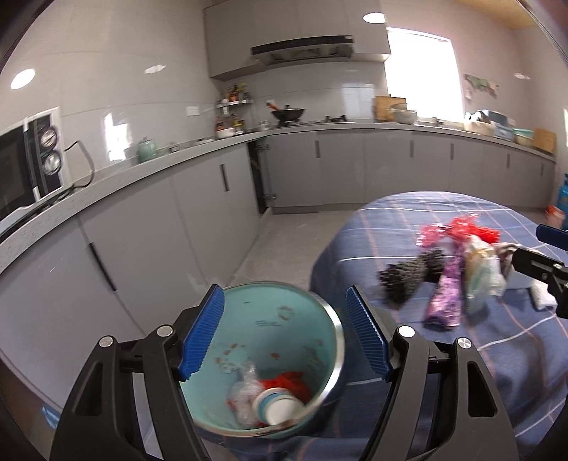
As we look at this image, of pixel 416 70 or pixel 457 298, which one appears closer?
pixel 457 298

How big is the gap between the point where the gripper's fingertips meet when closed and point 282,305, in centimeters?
20.6

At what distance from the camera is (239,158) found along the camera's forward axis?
4.148 feet

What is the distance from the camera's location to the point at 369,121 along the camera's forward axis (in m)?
1.940

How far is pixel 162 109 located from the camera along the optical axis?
1.225 m

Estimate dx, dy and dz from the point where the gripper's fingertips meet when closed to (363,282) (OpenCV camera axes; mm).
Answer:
(102, 29, 135)

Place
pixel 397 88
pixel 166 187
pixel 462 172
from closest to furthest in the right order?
pixel 166 187 < pixel 462 172 < pixel 397 88

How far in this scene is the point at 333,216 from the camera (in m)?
1.881

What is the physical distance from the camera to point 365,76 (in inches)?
68.70

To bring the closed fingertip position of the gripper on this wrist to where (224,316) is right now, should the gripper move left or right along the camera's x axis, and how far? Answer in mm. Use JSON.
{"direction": "left", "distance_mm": 94}

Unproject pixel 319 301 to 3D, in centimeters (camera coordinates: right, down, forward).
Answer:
(4.5, 8.7, 26.6)

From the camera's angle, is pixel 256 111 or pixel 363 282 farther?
pixel 256 111

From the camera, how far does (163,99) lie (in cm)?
122.0

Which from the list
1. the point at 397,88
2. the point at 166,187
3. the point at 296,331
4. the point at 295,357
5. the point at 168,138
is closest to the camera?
the point at 296,331

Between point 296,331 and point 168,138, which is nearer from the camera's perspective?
point 296,331

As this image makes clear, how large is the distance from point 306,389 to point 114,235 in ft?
1.927

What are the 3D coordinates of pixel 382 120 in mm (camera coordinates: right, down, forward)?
(1005, -1149, 1865)

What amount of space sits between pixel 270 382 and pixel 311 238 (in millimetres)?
1326

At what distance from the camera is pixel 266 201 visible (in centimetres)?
202.5

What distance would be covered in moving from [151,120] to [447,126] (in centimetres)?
276.1

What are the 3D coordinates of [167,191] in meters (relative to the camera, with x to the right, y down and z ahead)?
(-0.412, -0.145, 0.683)

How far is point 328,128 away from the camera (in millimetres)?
1611

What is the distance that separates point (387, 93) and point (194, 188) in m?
2.161

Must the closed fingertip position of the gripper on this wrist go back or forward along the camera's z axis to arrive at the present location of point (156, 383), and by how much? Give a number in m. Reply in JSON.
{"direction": "back", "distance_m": 0.086}

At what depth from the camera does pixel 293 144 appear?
173.4 cm

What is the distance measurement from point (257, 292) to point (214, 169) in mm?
839
